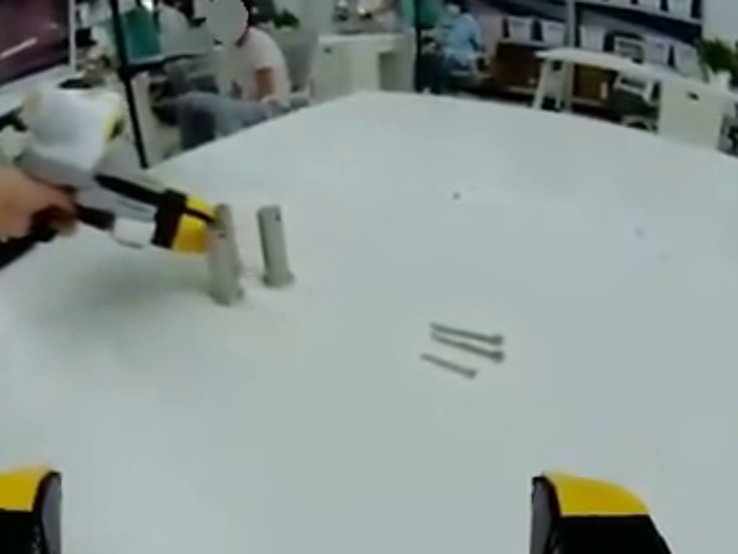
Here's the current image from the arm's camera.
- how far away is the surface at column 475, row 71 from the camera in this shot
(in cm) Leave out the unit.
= 425.5
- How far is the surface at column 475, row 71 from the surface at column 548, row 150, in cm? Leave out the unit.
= 407.5
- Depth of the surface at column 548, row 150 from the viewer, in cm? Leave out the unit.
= 69.9
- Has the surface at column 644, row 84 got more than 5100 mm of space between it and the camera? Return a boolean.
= false
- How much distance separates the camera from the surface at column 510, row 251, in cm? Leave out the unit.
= 42.0
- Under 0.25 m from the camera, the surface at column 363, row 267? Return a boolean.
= false
